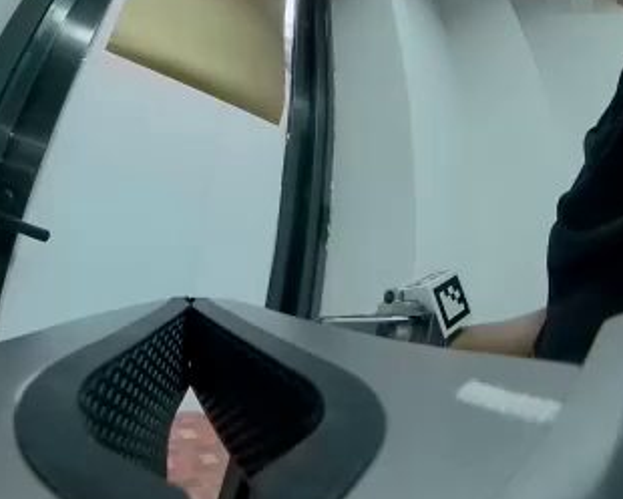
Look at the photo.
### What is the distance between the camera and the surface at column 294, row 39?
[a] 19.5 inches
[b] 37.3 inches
b

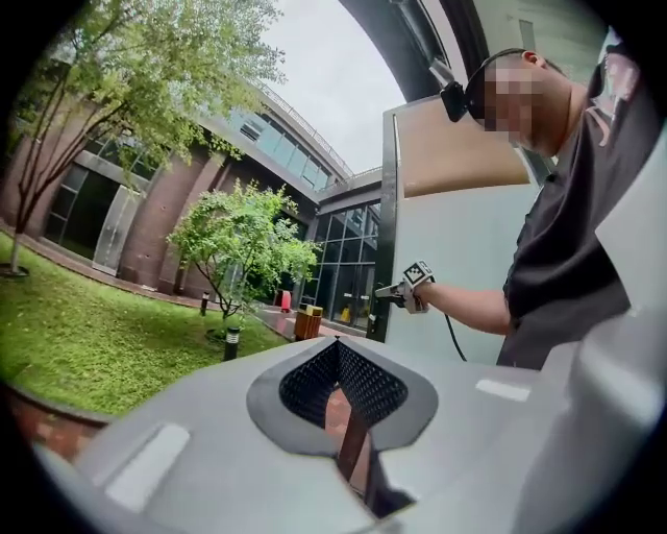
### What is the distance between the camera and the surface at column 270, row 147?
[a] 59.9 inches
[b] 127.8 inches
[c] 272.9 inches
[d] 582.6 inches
c

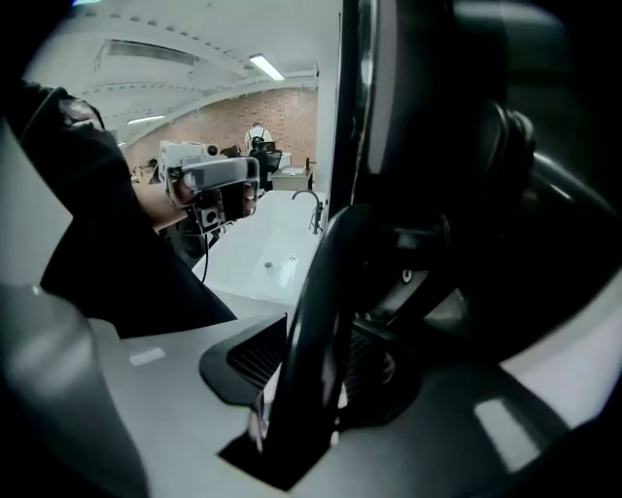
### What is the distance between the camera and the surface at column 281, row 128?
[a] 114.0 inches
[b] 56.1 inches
a

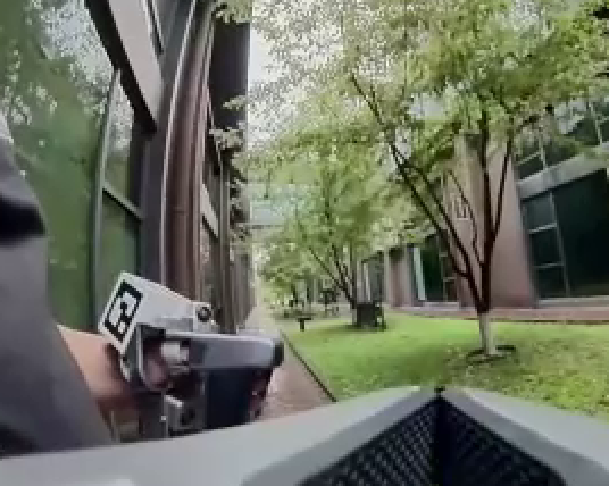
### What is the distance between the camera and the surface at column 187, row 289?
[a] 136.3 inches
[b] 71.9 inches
a

